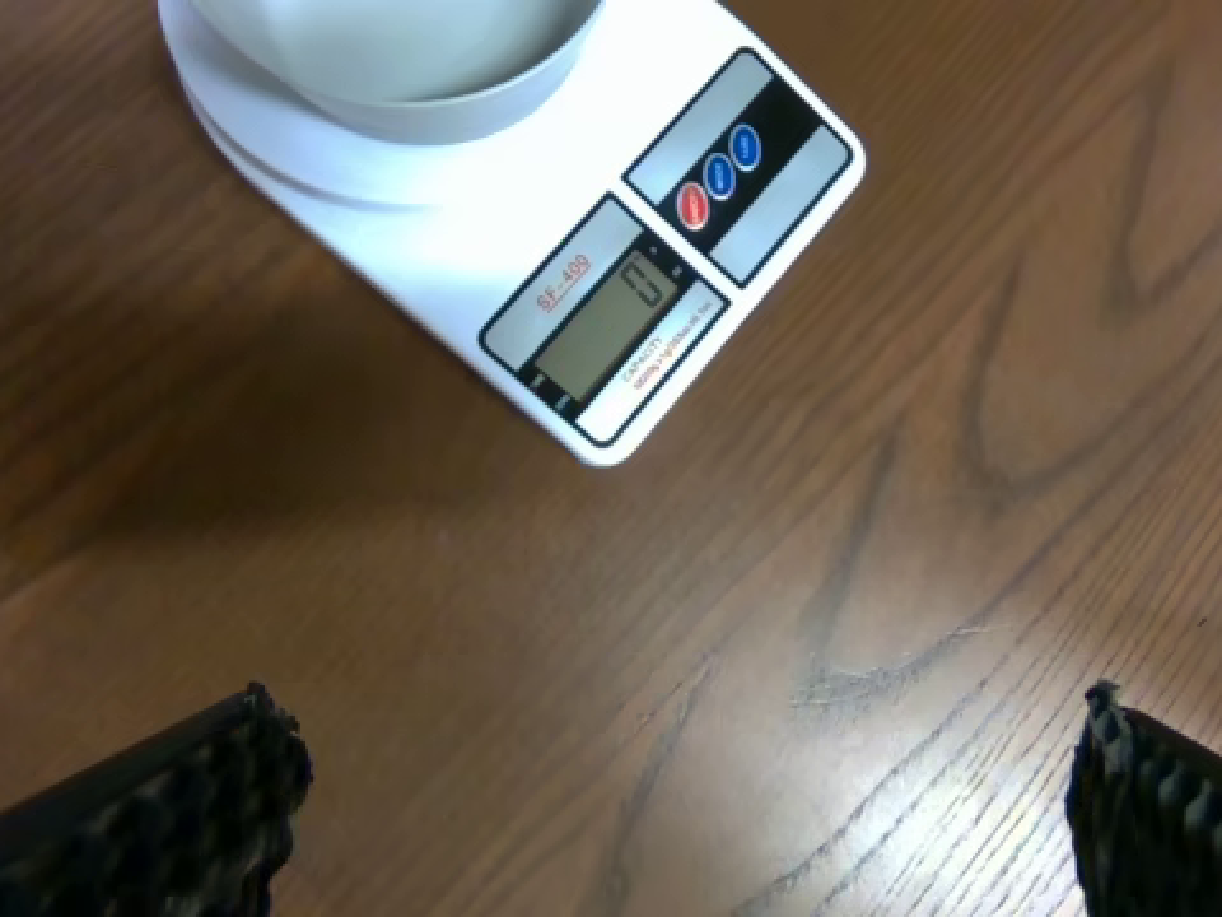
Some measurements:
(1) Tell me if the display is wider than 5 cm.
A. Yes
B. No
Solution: B
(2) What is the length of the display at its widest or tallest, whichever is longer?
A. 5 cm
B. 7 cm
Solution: A
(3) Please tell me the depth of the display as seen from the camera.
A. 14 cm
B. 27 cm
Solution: B
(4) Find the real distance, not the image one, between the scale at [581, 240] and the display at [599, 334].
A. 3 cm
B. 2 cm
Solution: A
